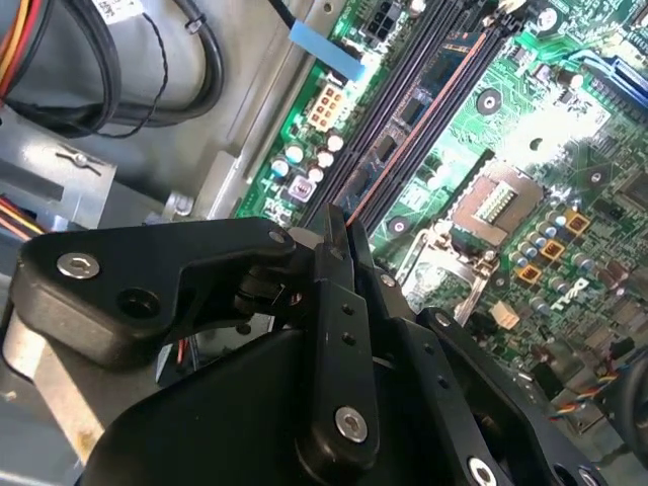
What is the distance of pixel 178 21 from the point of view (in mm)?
180

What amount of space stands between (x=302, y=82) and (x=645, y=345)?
23.3cm

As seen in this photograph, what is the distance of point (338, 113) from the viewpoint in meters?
0.18

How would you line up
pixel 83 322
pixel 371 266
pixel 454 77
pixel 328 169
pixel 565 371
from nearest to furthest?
pixel 83 322 < pixel 371 266 < pixel 454 77 < pixel 328 169 < pixel 565 371

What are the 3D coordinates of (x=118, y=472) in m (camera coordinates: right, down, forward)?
(-0.025, 0.028, 0.049)

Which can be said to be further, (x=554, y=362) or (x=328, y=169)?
(x=554, y=362)

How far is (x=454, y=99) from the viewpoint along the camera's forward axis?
182mm

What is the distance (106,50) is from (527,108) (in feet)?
0.61

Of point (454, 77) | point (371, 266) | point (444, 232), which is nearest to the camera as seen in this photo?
point (371, 266)

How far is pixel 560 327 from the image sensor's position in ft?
0.84

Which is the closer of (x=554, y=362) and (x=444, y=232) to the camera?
(x=444, y=232)

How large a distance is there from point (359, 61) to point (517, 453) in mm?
153

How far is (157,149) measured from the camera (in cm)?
20.6

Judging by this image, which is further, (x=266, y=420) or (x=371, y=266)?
(x=371, y=266)

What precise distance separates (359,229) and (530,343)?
18.1 cm

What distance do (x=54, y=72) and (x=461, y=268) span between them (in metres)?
0.23

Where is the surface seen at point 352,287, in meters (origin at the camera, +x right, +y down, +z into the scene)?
(0.008, 0.012, 0.110)

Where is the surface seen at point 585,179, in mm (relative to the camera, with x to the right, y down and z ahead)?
(138, -33, 209)

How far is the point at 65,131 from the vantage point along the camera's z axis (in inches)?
6.19

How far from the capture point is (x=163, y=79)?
192 mm

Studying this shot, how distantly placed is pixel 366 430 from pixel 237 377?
0.02m

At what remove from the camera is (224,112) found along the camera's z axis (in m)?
0.20

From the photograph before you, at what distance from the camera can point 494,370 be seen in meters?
0.10
